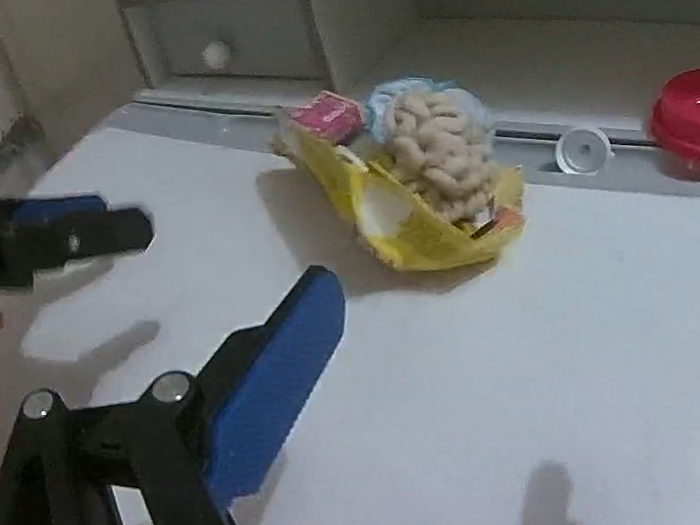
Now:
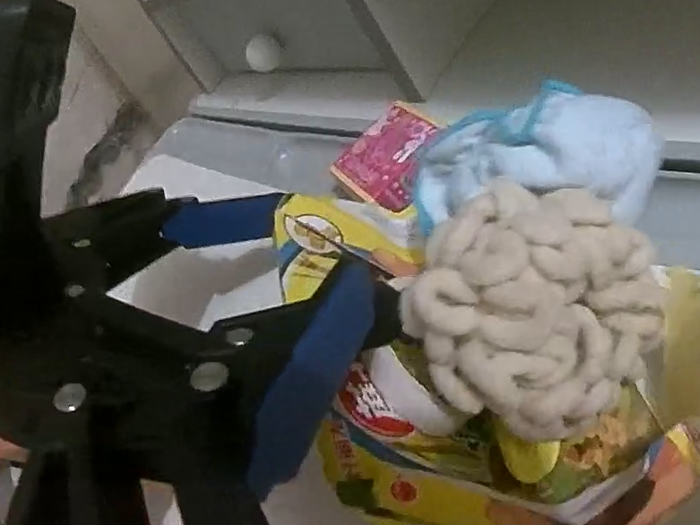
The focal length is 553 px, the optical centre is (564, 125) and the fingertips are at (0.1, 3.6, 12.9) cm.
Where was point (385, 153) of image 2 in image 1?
[317, 117]
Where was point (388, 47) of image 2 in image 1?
[323, 58]
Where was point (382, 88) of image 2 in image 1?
[309, 89]
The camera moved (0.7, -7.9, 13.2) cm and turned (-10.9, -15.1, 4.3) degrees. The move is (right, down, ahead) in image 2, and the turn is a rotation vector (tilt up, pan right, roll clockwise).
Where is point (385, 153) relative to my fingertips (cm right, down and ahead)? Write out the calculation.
In image 1: (317, 117)
Lens distortion: large, but it has little effect on this depth
Corrected for the turn = (317, 117) rotated by (10.9, 15.1, -4.3) degrees = (471, 27)
Disparity in y = 27 - 153 = -126 px
Pixels from centre = 27 - 125 = -98 px
Depth = (focal length × move down - pixels from centre × move ahead) / disparity = (553 × (-7.9) - (-98) × 13.2) / (-126) = (-4368.7 - (-1293.6)) / (-126) = -3075.1 / (-126) = 24.4 cm
Right of the camera ≈ -8.2 cm
Down from the camera ≈ 1.3 cm
From the fingertips = (right, down, depth) - fingertips = (-8.2, 1.3, 24.4) - (0.1, 3.6, 12.9) = (-8.3, -2.3, 11.5) cm
Would the fingertips close on that exact spot? no
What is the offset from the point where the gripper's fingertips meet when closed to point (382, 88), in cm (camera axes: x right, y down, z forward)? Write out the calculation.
In image 1: (309, 89)
Lens distortion: large, but it has little effect on this depth
Corrected for the turn = (309, 89) rotated by (10.9, 15.1, -4.3) degrees = (460, 1)
Disparity in y = 1 - 88 = -87 px
Pixels from centre = 1 - 125 = -124 px
Depth = (focal length × move down - pixels from centre × move ahead) / disparity = (553 × (-7.9) - (-124) × 13.2) / (-87) = (-4368.7 - (-1636.8)) / (-87) = -2731.9 / (-87) = 31.4 cm
Right of the camera ≈ -10.8 cm
Down from the camera ≈ -2.2 cm
From the fingertips = (right, down, depth) - fingertips = (-10.8, -2.2, 31.4) - (0.1, 3.6, 12.9) = (-10.9, -5.8, 18.5) cm
Would the fingertips close on that exact spot? no
